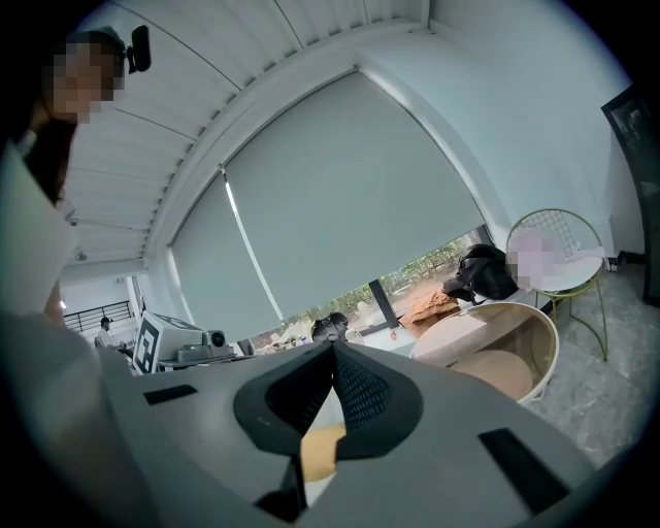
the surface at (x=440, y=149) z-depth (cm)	81.3
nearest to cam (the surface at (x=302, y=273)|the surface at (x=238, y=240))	surface at (x=302, y=273)
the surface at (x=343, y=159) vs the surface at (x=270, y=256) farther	surface at (x=270, y=256)
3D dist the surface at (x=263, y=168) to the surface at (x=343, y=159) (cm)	74.7
